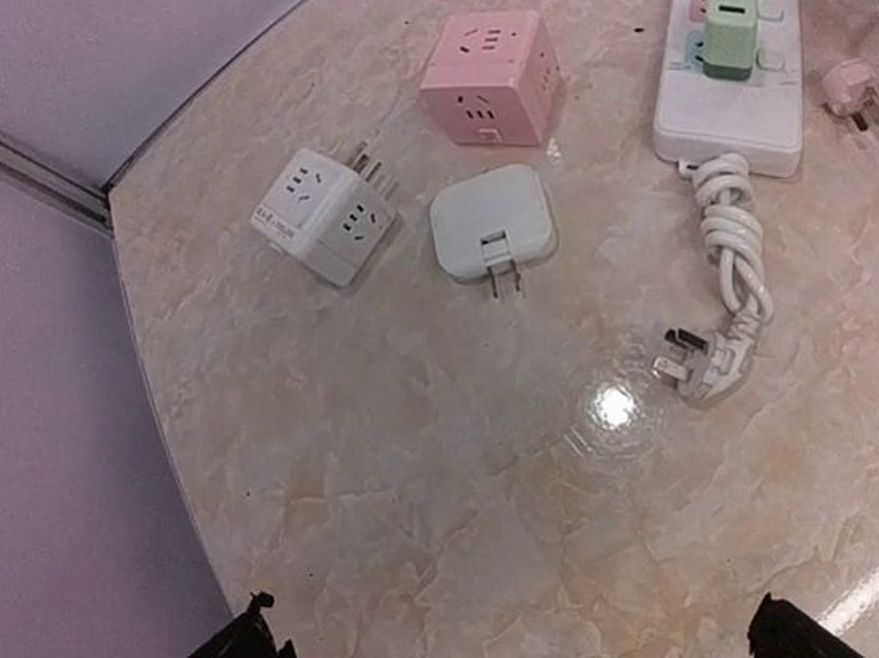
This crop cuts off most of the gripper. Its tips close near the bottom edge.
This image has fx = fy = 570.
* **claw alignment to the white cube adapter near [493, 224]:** left 7 mm, then up 24 mm
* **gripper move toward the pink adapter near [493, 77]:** left 7 mm, then up 104 mm, then forward 243 mm
